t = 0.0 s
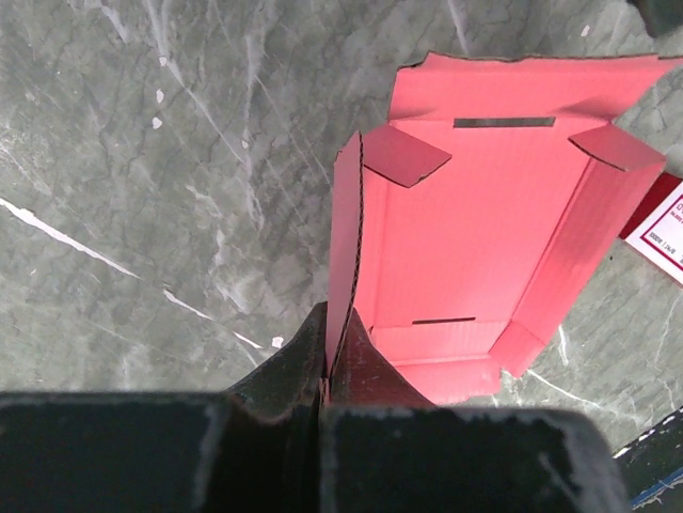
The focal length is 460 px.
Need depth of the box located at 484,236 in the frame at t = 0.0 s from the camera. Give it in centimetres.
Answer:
17.5 cm.
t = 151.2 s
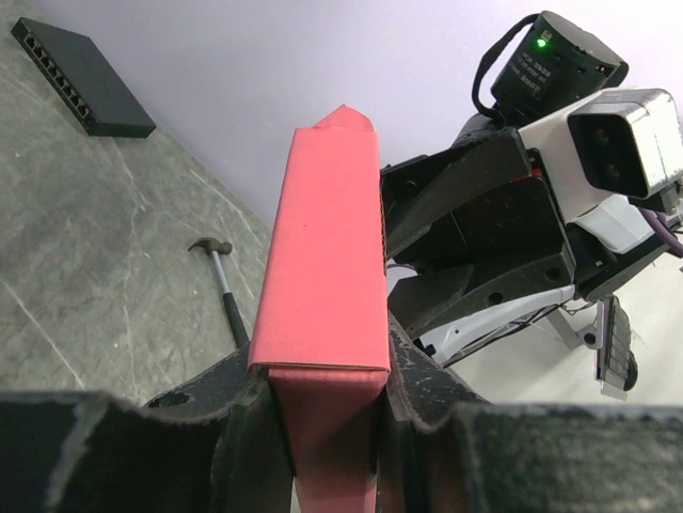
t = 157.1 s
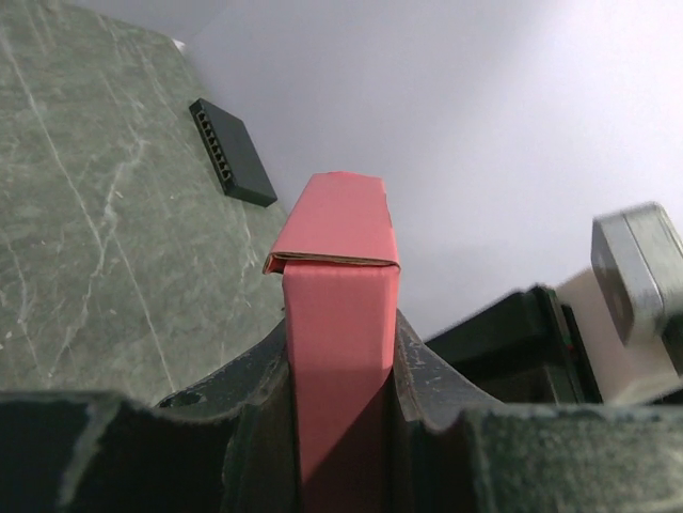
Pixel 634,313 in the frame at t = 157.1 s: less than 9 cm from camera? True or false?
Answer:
False.
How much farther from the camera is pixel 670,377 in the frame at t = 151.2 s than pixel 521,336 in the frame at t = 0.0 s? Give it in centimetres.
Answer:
108.0 cm.
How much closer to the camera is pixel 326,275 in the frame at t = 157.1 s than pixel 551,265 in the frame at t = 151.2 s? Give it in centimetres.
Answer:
14.2 cm.
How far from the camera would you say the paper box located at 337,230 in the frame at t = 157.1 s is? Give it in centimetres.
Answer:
10.5 cm.
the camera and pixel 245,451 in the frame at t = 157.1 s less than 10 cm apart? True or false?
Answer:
True.
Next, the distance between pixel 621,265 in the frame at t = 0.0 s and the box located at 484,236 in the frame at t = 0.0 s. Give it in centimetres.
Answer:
12.0 cm.
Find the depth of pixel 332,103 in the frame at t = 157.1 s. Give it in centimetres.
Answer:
79.9 cm.
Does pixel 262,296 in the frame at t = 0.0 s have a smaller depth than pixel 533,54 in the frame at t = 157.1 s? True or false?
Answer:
True.
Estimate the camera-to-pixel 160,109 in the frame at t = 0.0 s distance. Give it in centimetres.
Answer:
18.7 cm.
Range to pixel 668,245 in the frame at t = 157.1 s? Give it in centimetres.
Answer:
15.0 cm.
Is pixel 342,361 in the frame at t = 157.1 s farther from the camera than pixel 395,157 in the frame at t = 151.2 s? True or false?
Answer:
False.
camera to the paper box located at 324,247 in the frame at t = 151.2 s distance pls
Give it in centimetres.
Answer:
10.1 cm.
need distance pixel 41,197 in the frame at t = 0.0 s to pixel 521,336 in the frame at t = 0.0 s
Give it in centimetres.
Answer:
21.9 cm.
